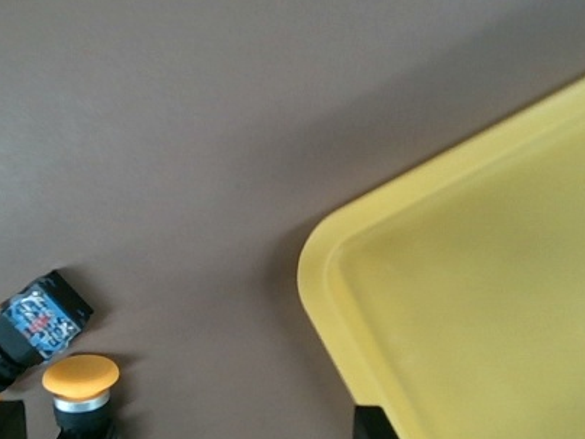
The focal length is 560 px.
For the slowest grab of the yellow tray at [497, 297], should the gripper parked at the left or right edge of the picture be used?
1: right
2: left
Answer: 2: left
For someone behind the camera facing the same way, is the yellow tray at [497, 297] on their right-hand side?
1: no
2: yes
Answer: 2: yes
